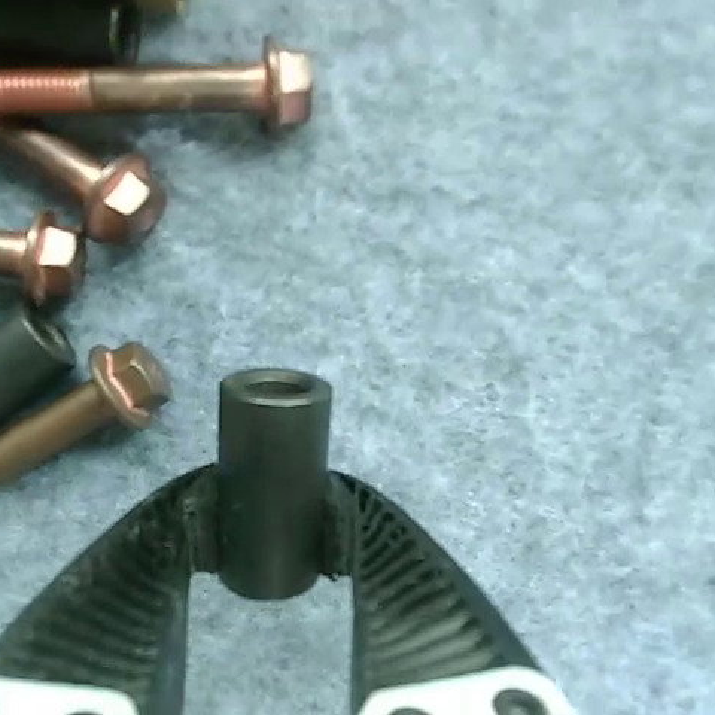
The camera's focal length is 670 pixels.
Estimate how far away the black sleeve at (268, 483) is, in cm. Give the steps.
Actual size: about 1.8 cm
Edges: (220, 483), (328, 485)
Size in the image = sqrt((328 - 220)^2 + (485 - 483)^2) = 108 px
Distance from the camera = focal length * actual size / size in the image = 670 * 1.8 / 108 = 11.2 cm
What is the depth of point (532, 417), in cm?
15.2
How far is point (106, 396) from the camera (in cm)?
13.6
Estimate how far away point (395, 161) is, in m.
0.15
